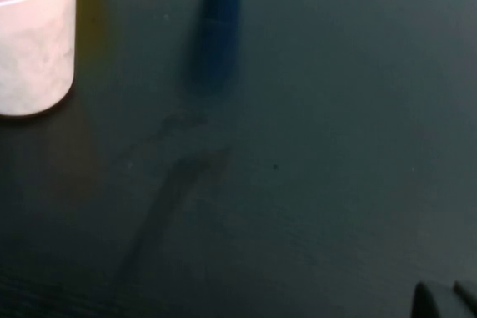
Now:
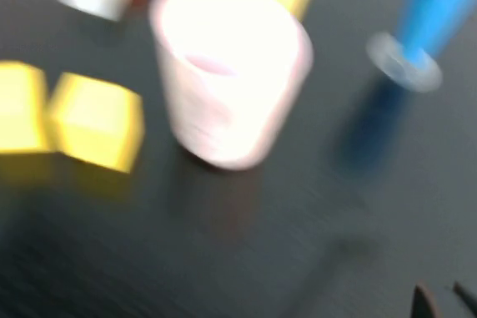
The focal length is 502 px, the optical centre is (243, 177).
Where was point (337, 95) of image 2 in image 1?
[152, 7]
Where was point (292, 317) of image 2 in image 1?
[139, 260]
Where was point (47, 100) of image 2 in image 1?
out of view
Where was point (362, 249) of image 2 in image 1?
[208, 167]
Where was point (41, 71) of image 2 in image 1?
out of view
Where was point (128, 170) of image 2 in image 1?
out of view
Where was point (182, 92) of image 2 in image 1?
out of view
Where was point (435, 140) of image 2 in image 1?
[268, 35]
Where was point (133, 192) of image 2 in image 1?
out of view
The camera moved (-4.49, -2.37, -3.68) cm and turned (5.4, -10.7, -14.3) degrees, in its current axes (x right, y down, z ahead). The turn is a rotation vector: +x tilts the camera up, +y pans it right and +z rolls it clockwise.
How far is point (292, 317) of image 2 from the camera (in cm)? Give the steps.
Match in image 1: (139, 260)
Lens distortion: small
Without the rotation = (139, 260) rotated by (-5.4, 10.7, 14.3) degrees = (209, 290)
Parallax in x = 209 - 292 = -83 px
Pixels from centre = 209 - 243 = -34 px
Depth = (focal length * move right - pixels from centre * move ahead) / parallax = (502 * (-4.49) - (-34) * (-3.68)) / (-83) = (-2253.98 - 125.12) / (-83) = -2379.1 / (-83) = 28.7 cm
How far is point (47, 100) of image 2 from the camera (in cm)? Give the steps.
Match in image 1: out of view, so can't triangulate
Depth: about 33.9 cm
